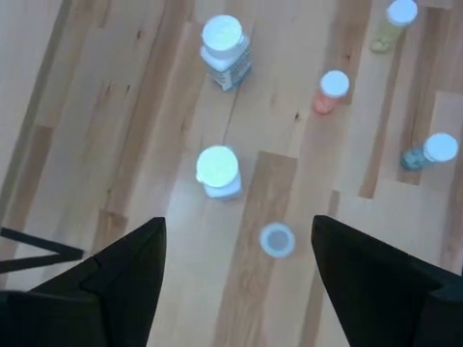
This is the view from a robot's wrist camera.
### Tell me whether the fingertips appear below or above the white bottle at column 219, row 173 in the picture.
below

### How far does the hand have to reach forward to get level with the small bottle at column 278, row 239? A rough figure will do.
0.16 m

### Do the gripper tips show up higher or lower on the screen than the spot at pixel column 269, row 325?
higher

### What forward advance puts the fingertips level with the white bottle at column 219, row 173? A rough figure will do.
0.17 m

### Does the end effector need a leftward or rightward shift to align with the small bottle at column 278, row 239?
right

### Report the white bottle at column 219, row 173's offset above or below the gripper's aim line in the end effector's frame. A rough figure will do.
0.04 m down

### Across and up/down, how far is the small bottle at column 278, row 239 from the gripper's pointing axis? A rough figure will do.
0.05 m to the right; 0.10 m down

